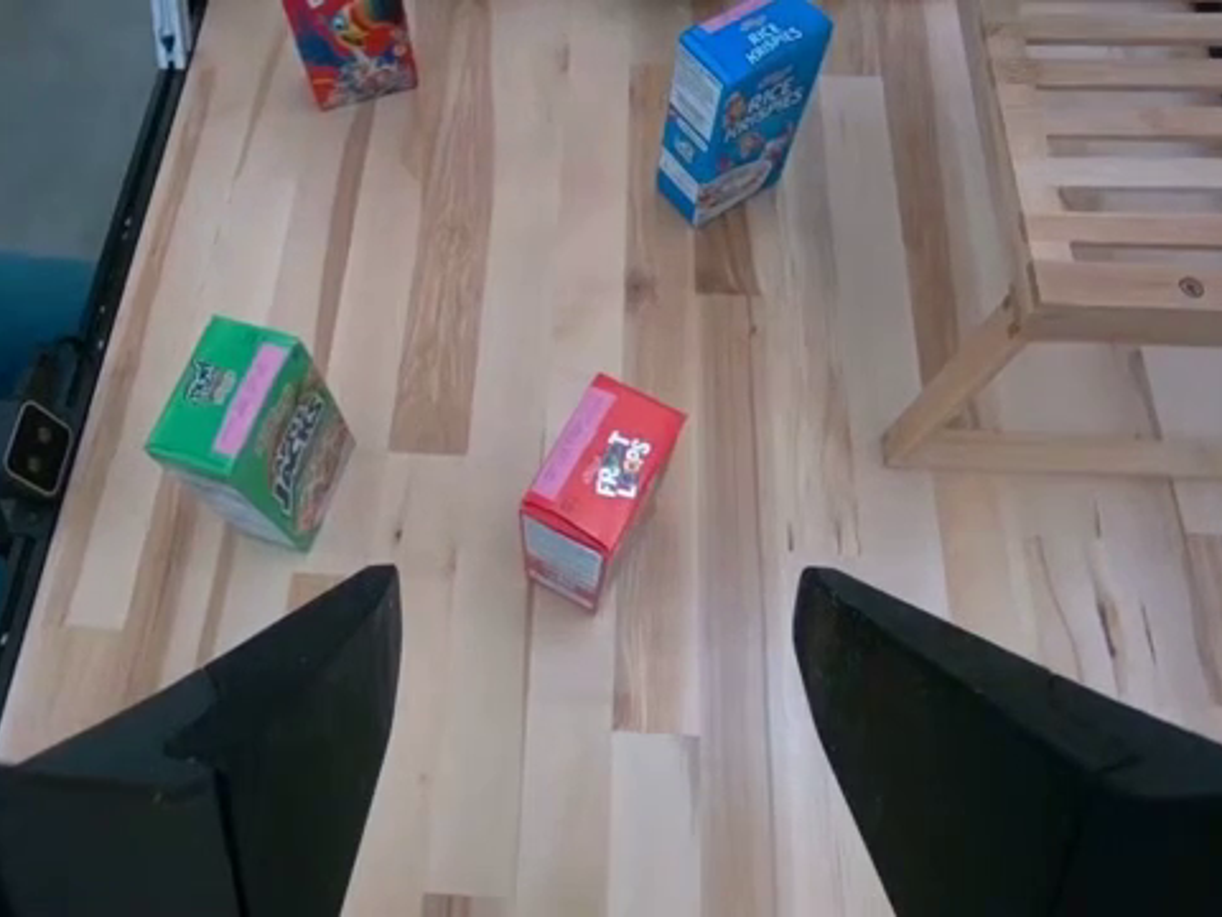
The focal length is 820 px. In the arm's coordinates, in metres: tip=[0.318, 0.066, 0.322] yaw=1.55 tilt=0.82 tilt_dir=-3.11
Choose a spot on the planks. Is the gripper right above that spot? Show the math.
Planks: at (1174, 230)
Where the gripper would land: (584, 796)
Error right in the picture ≈ 0.238 m
Error up in the picture ≈ 0.194 m
Picture right, in the arm's axes = (cos(yaw), sin(yaw)) = (cos(1.55), sin(1.55)) = (0.021, 1.000)
Picture up, in the arm's axes = (-sin(yaw), cos(yaw)) = (-1.000, 0.021)
Move = error right × picture right + error up × picture up = 0.238 × (0.021, 1.000) + 0.194 × (-1.000, 0.021) = (-0.189, 0.242) m
New position = tip + move = (0.318, 0.066) + (-0.189, 0.242) = (0.129, 0.308) m
Distance to move = √((-0.189)² + 0.242²) = 0.307 m
Lined up (within 0.02 m)? 0.307 ≥ 0.02, so no
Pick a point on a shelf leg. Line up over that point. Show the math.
Shelf leg: at (961, 390)
Where the gripper would land: (584, 796)
Error right in the picture ≈ 0.185 m
Error up in the picture ≈ 0.174 m
Picture right, in the arm's axes = (cos(yaw), sin(yaw)) = (cos(1.55), sin(1.55)) = (0.021, 1.000)
Picture up, in the arm's axes = (-sin(yaw), cos(yaw)) = (-1.000, 0.021)
Move = error right × picture right + error up × picture up = 0.185 × (0.021, 1.000) + 0.174 × (-1.000, 0.021) = (-0.170, 0.189) m
New position = tip + move = (0.318, 0.066) + (-0.170, 0.189) = (0.148, 0.255) m
Distance to move = √((-0.170)² + 0.189²) = 0.254 m
Lined up to begin with (within 0.02 m)? 0.254 ≥ 0.02, so no
